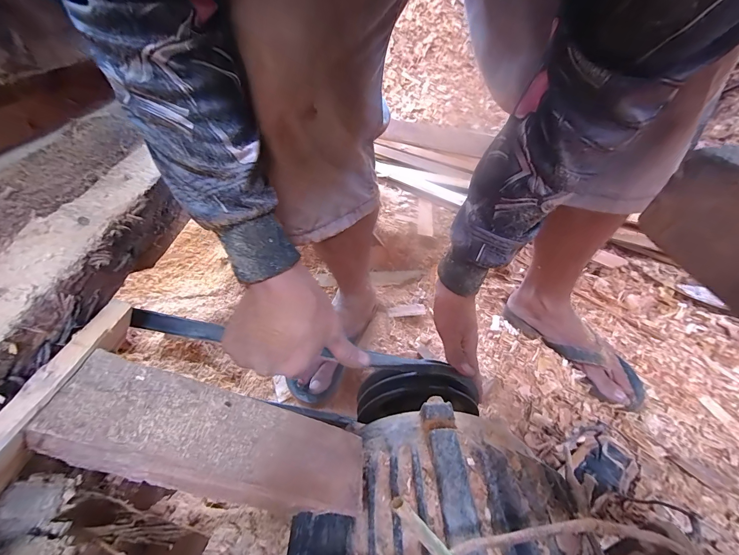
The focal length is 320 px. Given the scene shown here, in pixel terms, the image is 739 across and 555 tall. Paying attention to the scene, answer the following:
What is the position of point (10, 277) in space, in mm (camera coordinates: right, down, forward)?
(-204, 0, 181)

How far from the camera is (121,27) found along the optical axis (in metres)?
0.195

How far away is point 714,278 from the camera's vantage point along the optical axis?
9.0 centimetres

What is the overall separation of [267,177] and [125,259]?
0.131m

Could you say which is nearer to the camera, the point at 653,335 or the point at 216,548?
the point at 216,548

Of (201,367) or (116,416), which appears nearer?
(116,416)

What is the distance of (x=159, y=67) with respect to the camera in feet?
0.679

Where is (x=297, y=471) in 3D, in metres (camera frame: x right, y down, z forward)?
(-0.049, 0.131, 0.215)

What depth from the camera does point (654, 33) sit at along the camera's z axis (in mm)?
203

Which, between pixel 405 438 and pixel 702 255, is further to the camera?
pixel 405 438

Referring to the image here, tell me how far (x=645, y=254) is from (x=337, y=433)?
3.191 feet

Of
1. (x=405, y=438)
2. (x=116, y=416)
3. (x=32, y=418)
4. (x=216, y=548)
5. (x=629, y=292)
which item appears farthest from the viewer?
(x=629, y=292)

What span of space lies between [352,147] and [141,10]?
0.173m

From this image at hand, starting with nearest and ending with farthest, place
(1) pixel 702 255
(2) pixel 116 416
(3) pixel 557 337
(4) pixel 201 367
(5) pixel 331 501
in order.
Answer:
(1) pixel 702 255, (2) pixel 116 416, (5) pixel 331 501, (3) pixel 557 337, (4) pixel 201 367

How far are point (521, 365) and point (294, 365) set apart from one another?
1.401ft

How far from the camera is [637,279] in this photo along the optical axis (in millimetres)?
760

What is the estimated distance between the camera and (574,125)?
10.08 inches

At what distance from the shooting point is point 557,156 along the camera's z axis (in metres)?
0.272

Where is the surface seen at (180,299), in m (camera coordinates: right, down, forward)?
(-0.490, 0.057, 0.828)

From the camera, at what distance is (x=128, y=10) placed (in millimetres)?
189

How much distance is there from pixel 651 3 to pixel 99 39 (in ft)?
1.104

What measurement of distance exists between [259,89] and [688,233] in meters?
0.274

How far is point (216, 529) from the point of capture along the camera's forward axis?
1.174 ft
